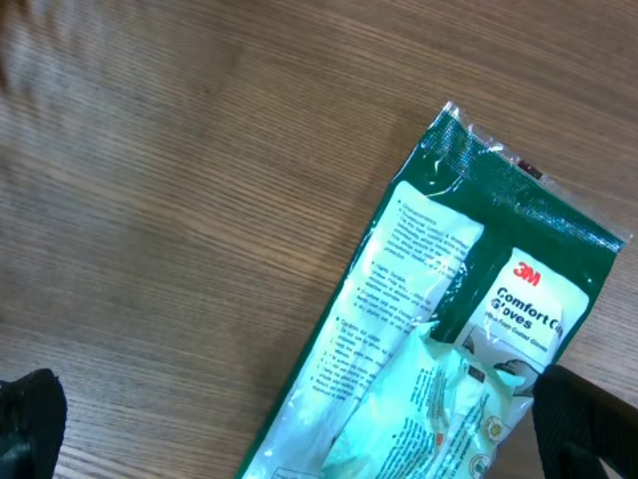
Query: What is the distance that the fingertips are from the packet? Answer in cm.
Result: 16.1 centimeters
